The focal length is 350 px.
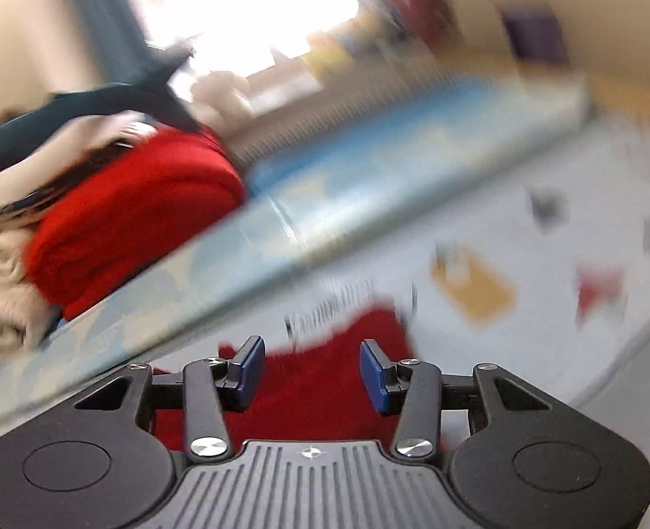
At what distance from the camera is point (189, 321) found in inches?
20.64

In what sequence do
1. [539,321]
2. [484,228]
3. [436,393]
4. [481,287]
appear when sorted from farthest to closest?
[484,228]
[481,287]
[539,321]
[436,393]

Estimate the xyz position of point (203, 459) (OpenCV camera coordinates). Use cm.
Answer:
(-2.2, 3.5, 5.4)

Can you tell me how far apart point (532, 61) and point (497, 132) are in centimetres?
60.0

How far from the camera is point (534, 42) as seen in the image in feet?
2.73

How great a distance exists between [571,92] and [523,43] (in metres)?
0.44

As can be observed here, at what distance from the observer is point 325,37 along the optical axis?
1.14 metres

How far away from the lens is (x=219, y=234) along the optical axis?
27.98 inches

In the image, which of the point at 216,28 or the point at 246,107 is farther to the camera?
the point at 216,28

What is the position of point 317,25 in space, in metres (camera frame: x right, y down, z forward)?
(-0.023, -0.962, 1.174)

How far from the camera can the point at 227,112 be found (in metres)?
1.13

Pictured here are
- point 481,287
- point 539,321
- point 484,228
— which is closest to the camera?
point 539,321

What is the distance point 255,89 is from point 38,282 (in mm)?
1051

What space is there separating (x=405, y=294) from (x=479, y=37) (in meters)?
1.22

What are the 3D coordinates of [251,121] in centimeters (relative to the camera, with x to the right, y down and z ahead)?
(-25.1, -49.2, 111.8)

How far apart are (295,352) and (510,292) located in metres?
0.24

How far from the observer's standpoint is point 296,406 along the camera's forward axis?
309 mm

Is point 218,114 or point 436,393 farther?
point 218,114

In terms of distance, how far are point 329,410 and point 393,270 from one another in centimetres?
21.1

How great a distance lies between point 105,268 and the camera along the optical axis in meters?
0.72

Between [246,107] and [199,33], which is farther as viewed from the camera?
[199,33]

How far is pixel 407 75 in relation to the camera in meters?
1.13

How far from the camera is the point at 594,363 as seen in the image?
229mm
